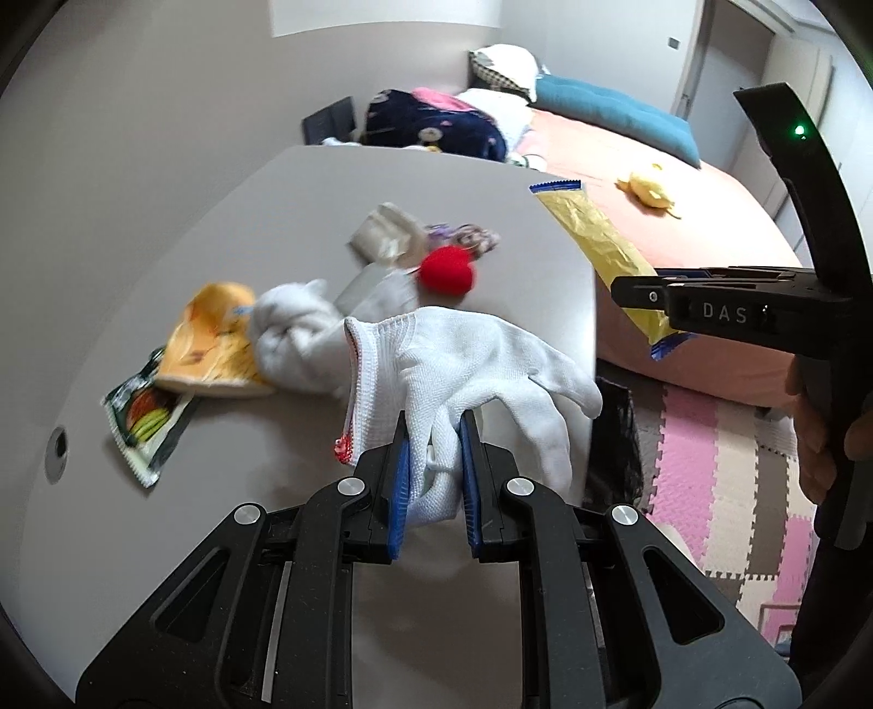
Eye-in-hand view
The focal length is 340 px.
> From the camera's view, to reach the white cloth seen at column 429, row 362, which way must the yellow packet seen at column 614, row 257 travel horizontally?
left
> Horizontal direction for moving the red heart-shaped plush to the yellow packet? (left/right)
right
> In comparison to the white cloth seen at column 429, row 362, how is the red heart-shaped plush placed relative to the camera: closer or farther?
farther
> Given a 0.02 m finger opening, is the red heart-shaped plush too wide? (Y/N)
Y.
